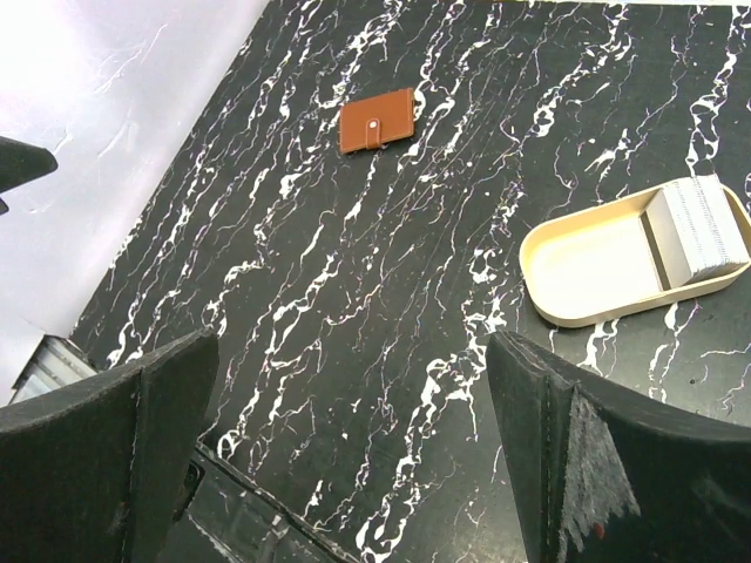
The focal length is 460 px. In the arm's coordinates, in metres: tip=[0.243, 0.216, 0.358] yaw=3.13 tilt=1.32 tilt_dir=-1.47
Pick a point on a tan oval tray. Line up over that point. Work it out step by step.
Tan oval tray: at (588, 264)
Spot straight below the gripper: (507, 435)
Gap right in the picture ≈ 0.100 m
Gap up in the picture ≈ 0.157 m
Picture right, in the arm's axes = (cos(yaw), sin(yaw)) = (cos(3.13), sin(3.13)) = (-1.000, 0.012)
Picture up, in the arm's axes = (-sin(yaw), cos(yaw)) = (-0.012, -1.000)
Move = gap right · picture right + gap up · picture up = 0.100 · (-1.000, 0.012) + 0.157 · (-0.012, -1.000) = (-0.102, -0.156) m
Target = tip + move = (0.243, 0.216) + (-0.102, -0.156) = (0.141, 0.060) m
Length of the move = √((-0.102)² + (-0.156)²) = 0.186 m
Already lined up (within 0.02 m)? 0.186 ≥ 0.02, so no
